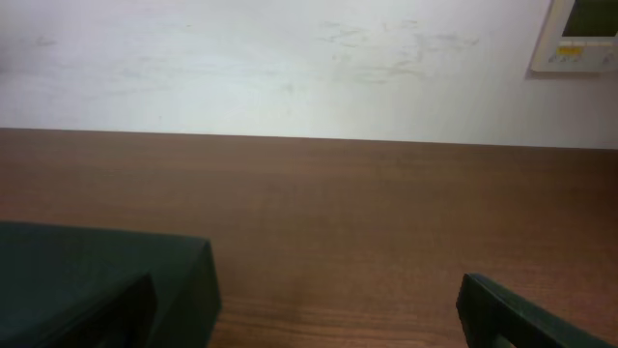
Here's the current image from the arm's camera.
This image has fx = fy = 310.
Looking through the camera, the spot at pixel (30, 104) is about 25in away.
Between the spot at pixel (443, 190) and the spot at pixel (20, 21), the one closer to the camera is the spot at pixel (443, 190).
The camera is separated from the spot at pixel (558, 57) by 20in.
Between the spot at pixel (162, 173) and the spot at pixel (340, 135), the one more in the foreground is the spot at pixel (162, 173).
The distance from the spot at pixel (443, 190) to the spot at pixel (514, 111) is 10in.
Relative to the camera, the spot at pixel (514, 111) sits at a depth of 22in.
